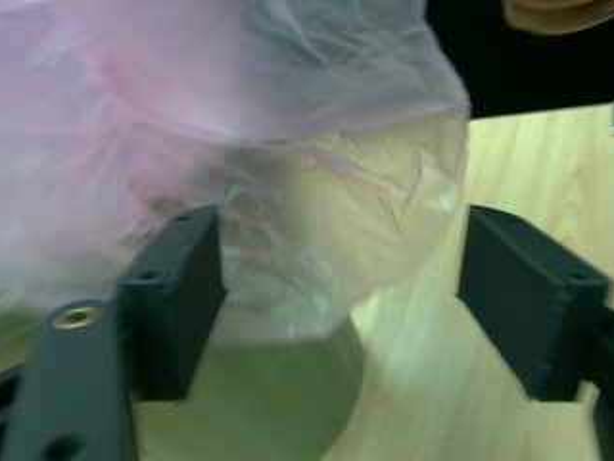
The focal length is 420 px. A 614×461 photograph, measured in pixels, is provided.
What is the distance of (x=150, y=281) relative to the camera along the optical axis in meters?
0.072

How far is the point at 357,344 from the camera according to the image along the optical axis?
28.4 centimetres

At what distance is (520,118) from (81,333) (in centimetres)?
45.8

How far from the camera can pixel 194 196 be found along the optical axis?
132 mm

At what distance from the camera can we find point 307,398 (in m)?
0.232

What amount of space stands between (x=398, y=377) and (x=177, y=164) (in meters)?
0.211

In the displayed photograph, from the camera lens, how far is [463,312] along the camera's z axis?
0.290 m

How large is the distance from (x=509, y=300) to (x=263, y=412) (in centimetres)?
16.3

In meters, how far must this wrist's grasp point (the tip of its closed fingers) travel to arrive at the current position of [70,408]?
0.074

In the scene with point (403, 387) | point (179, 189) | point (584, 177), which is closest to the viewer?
point (179, 189)

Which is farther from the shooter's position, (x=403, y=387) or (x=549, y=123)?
(x=549, y=123)

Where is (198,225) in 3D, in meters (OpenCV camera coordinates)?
(-0.025, -0.001, 0.095)

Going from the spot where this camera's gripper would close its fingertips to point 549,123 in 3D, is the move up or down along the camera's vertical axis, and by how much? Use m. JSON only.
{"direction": "up", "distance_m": 0.110}

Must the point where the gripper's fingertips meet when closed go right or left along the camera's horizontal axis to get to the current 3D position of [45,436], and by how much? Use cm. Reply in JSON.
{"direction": "left", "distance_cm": 4.2}

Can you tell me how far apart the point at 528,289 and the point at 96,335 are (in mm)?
76

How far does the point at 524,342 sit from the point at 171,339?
66mm

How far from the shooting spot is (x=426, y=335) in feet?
0.944

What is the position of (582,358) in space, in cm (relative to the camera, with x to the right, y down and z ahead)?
(4.8, 2.2, 7.2)

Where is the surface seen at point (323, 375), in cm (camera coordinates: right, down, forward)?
(0.9, 8.3, 23.8)

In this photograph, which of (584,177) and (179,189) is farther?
(584,177)

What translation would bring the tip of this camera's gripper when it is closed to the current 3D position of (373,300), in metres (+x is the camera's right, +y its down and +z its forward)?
(0.042, 0.048, 0.217)

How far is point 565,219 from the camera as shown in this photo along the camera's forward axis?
0.312 m

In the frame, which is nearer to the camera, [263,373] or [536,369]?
[536,369]

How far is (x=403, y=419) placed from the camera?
9.87 inches

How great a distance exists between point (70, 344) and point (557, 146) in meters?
0.413

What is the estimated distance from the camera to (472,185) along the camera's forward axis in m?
0.384

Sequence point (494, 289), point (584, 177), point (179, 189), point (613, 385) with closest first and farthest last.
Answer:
point (613, 385)
point (494, 289)
point (179, 189)
point (584, 177)
